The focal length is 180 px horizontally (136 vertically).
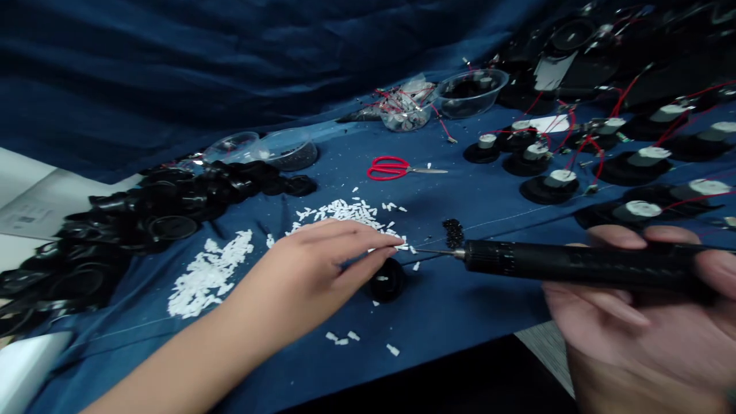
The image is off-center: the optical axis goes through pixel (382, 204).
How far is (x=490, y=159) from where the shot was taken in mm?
320

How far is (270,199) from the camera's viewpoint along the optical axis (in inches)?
14.33

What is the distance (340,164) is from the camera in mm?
391

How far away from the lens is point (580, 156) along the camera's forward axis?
272 millimetres

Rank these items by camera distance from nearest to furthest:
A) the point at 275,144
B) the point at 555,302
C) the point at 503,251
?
the point at 503,251, the point at 555,302, the point at 275,144

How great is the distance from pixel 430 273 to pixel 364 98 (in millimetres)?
516

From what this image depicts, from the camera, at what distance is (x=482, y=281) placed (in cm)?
20.3

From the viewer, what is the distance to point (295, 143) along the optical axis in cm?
48.1

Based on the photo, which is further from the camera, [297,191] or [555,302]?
[297,191]

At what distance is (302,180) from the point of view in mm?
357

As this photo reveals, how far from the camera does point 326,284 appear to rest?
124mm

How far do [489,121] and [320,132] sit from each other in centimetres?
41.0

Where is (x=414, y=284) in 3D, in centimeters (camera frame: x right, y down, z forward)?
(3.8, 12.5, 21.3)

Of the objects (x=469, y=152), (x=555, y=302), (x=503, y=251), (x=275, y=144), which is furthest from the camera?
(x=275, y=144)

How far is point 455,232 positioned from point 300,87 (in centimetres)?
47.3

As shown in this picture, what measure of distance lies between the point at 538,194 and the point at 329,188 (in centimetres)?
33.5

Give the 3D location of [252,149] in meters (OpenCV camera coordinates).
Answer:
(-0.353, -0.203, 0.490)

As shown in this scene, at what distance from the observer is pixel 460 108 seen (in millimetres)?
387

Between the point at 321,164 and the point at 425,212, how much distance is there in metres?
0.273

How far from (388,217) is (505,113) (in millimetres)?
390

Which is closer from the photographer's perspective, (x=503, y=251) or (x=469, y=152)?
(x=503, y=251)

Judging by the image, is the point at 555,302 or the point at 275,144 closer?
the point at 555,302

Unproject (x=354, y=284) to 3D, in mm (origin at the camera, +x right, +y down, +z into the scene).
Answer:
(-22, 81, 140)
